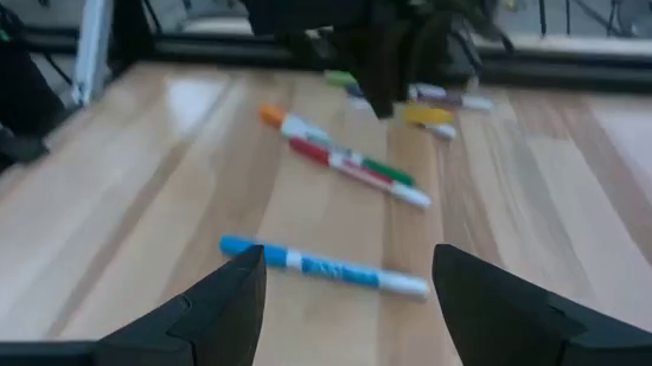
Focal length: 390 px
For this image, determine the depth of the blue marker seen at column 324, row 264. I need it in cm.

around 24.1cm

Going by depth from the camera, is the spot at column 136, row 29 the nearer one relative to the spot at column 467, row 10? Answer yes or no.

no

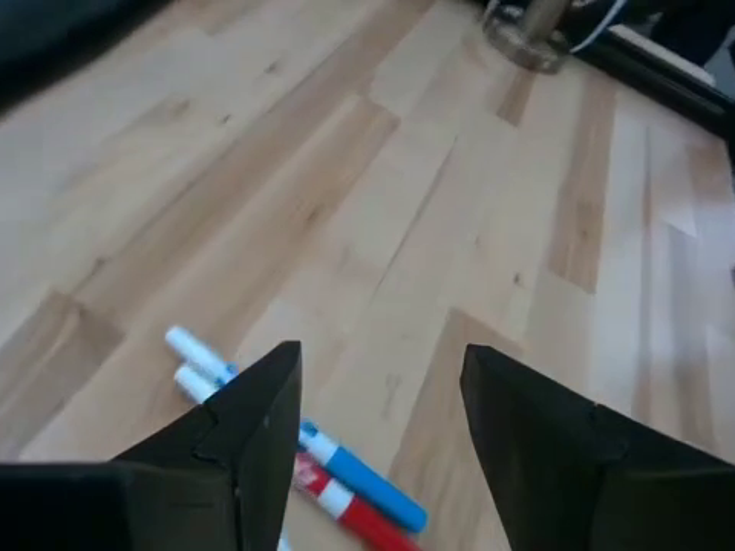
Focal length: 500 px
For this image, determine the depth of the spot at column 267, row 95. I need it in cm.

around 34.6cm

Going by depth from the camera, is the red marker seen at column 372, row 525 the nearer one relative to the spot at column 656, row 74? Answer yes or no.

yes

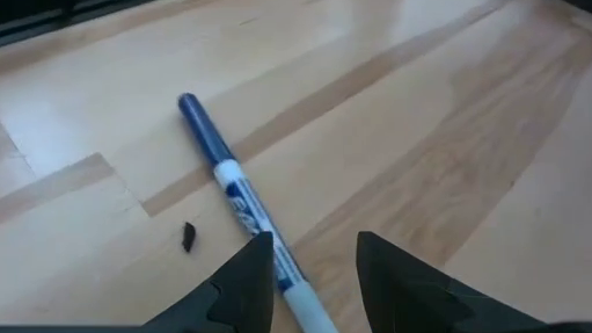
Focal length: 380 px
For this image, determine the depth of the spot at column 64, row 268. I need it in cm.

around 12.8cm

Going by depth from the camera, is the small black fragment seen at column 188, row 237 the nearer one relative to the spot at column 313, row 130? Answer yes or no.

yes

